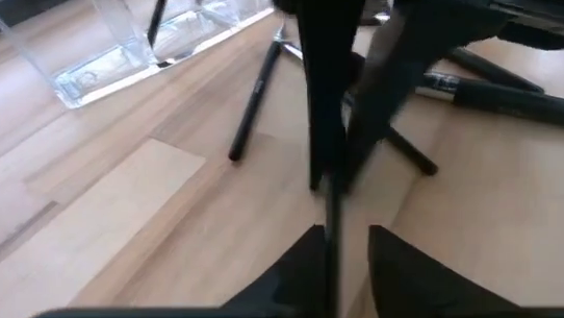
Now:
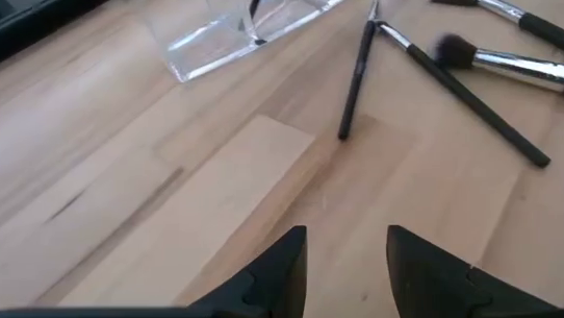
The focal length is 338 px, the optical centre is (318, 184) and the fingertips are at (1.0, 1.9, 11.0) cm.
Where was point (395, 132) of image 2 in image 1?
[291, 150]
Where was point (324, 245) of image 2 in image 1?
[200, 274]
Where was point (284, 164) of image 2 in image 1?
[169, 190]
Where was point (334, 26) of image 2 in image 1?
[241, 47]
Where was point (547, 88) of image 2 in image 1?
[438, 98]
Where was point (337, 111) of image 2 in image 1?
[232, 131]
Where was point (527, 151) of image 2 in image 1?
[417, 161]
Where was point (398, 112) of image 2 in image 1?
[294, 129]
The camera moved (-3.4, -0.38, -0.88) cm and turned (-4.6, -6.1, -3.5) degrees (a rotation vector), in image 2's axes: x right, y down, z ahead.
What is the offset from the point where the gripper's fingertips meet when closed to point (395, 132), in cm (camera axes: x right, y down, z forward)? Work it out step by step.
Same point in image 1: (291, 150)
Lens distortion: small
Without the rotation = (291, 150) rotated by (4.6, 6.1, 3.5) degrees = (330, 122)
Parallax in x = 330 − 395 = -65 px
Pixels from centre = 330 − 318 = 12 px
Depth = (focal length × move right − pixels from centre × move ahead) ÷ parallax = (338 × (-3.4) − 12 × (-0.88)) ÷ (-65) = (-1149.2 − (-10.56)) ÷ (-65) = -1138.64 ÷ (-65) = 17.5 cm
Right of the camera = (x − centre x) × depth ÷ focal length = (395 − 318) × 17.5 ÷ 338 = 4.0 cm
Down from the camera = (y − centre y) × depth ÷ focal length = (132 − 184) × 17.5 ÷ 338 = -2.7 cm
Offset = (right, down, depth) − fingertips = (4.0, -2.7, 17.5) − (1.0, 1.9, 11.0) = (3.0, -4.6, 6.5) cm
If I closed now, would that point be between the fingertips? no
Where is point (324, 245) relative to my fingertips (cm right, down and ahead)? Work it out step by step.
Same point in image 1: (200, 274)
Lens distortion: small
Without the rotation = (200, 274) rotated by (4.6, 6.1, 3.5) degrees = (237, 237)
Parallax in x = 237 − 324 = -87 px
Pixels from centre = 237 − 318 = -81 px
Depth = (focal length × move right − pixels from centre × move ahead) ÷ parallax = (338 × (-3.4) − (-81) × (-0.88)) ÷ (-87) = (-1149.2 − 71.28) ÷ (-87) = -1220.48 ÷ (-87) = 14.0 cm
Right of the camera = (x − centre x) × depth ÷ focal length = (324 − 318) × 14.0 ÷ 338 = 0.2 cm
Down from the camera = (y − centre y) × depth ÷ focal length = (245 − 184) × 14.0 ÷ 338 = 2.5 cm
Offset = (right, down, depth) − fingertips = (0.2, 2.5, 14.0) − (1.0, 1.9, 11.0) = (-0.8, 0.6, 3.0) cm
If I closed now, would that point be between the fingertips? no
